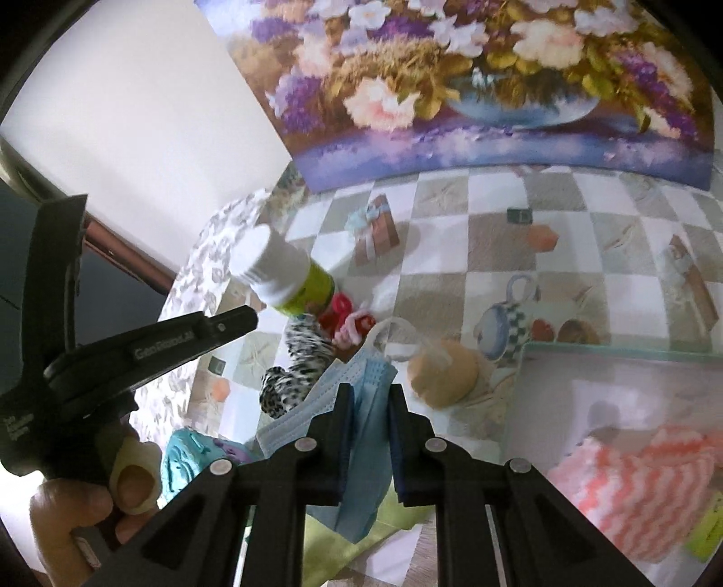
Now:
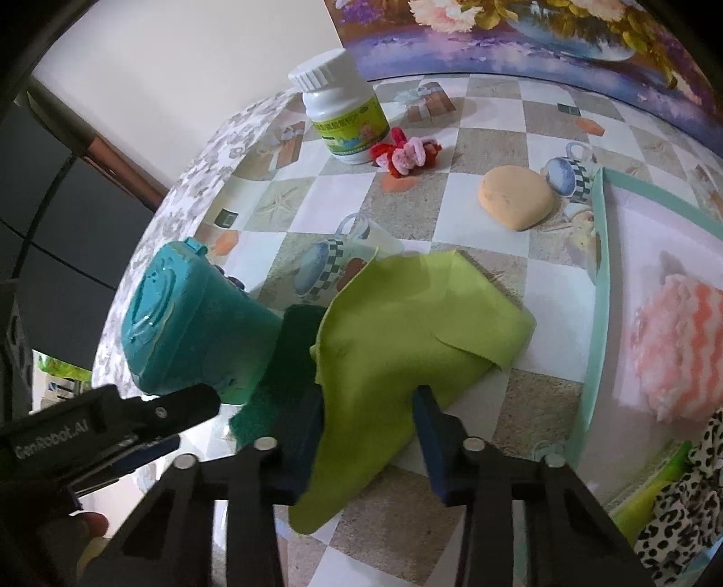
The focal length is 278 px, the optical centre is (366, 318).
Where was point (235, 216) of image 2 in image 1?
[224, 364]
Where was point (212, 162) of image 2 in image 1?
[198, 279]
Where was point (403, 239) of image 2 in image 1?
hidden
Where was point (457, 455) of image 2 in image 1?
on the gripper
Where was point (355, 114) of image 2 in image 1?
[295, 299]
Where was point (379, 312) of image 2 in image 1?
hidden
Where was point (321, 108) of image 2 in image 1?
[265, 296]
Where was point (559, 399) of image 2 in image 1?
hidden
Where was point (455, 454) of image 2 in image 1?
on the gripper
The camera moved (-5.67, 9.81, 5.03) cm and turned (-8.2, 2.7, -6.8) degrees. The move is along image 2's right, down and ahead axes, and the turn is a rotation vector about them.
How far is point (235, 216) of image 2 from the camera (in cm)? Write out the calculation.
Same point in image 1: (224, 364)
Lens distortion: too large to triangulate
Depth by eye: about 25.4 cm
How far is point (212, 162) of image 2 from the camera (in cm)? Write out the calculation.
Same point in image 1: (198, 279)
Lens distortion: too large to triangulate
Depth by eye: about 37.6 cm
